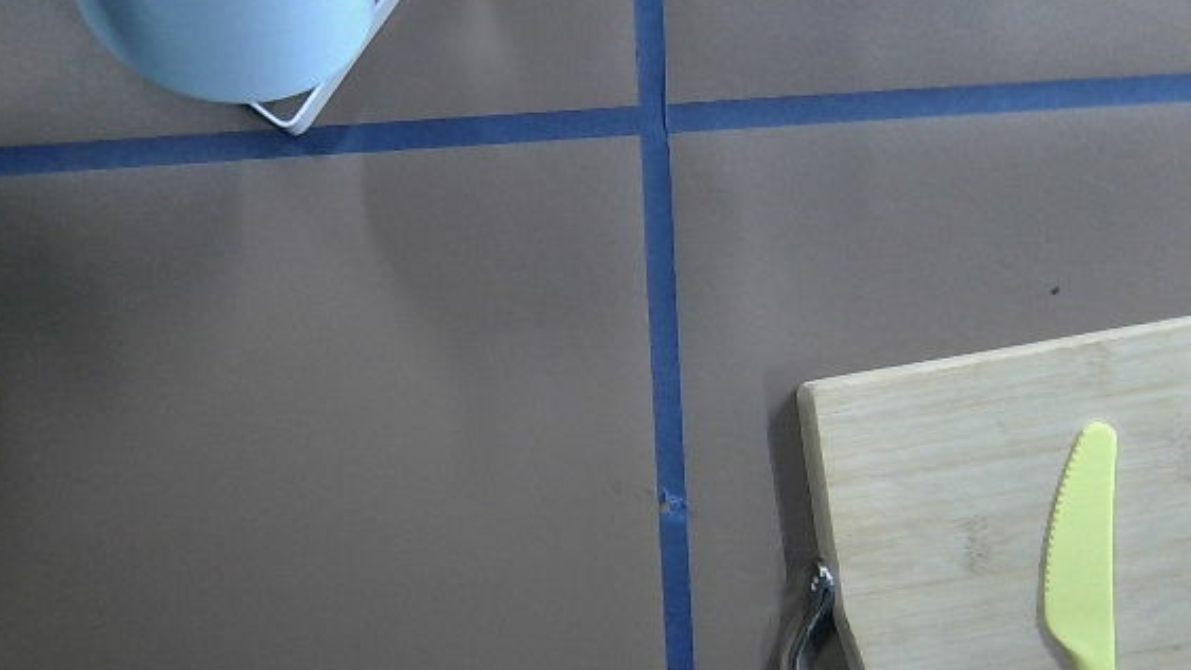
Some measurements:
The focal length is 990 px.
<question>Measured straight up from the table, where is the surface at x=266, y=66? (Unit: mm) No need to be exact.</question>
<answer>Its height is 105 mm.</answer>
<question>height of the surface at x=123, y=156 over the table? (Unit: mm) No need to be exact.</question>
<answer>Its height is 0 mm.</answer>
